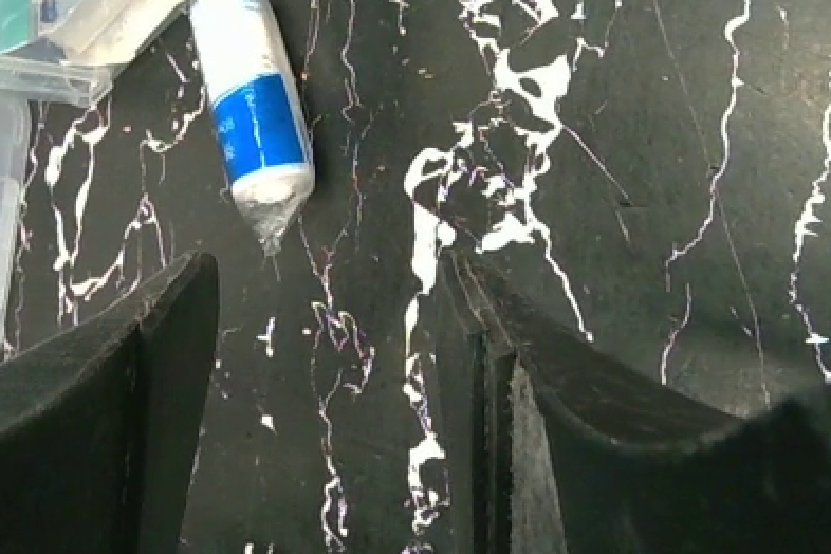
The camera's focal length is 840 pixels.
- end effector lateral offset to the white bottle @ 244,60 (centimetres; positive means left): +3.7
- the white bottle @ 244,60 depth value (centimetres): 31.5
